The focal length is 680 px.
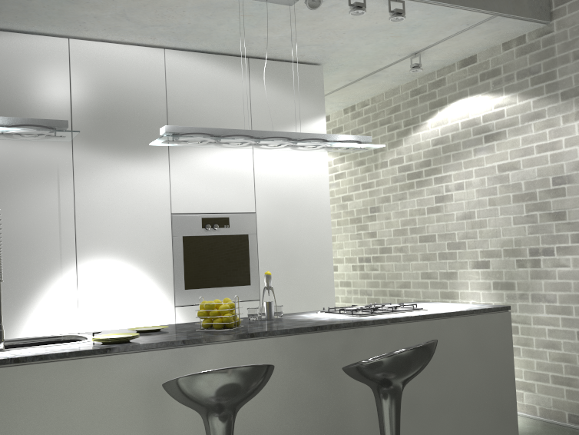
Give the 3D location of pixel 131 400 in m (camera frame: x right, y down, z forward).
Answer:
(-0.70, 0.81, 3.03)

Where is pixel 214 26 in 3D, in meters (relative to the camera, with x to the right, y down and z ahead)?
(-0.53, -1.35, 4.85)

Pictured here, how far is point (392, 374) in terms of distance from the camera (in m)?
2.94

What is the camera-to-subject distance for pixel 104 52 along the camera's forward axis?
5.02 m

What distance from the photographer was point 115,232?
495 cm

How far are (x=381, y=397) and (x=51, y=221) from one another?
278cm

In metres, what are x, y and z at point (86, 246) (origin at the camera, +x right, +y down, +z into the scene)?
(-1.44, 0.20, 4.85)

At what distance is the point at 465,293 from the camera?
592 cm

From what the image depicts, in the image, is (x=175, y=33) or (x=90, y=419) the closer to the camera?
(x=90, y=419)

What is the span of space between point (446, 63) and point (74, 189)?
336 cm

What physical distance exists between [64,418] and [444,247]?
13.4ft

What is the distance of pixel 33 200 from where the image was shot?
15.5 feet

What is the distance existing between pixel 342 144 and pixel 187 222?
1.50 meters

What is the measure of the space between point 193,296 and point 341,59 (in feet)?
7.68

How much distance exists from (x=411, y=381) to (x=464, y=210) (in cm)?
254

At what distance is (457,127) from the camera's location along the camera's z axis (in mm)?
5995

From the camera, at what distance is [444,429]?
382cm

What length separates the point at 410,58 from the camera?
18.9 feet

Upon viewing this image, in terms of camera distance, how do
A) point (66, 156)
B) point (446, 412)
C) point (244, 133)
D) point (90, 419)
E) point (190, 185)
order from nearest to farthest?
point (90, 419), point (446, 412), point (244, 133), point (66, 156), point (190, 185)

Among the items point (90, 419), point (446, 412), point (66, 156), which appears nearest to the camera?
point (90, 419)

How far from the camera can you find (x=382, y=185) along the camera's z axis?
276 inches

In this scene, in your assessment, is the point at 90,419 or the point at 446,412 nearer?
the point at 90,419

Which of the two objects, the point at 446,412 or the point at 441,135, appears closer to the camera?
the point at 446,412
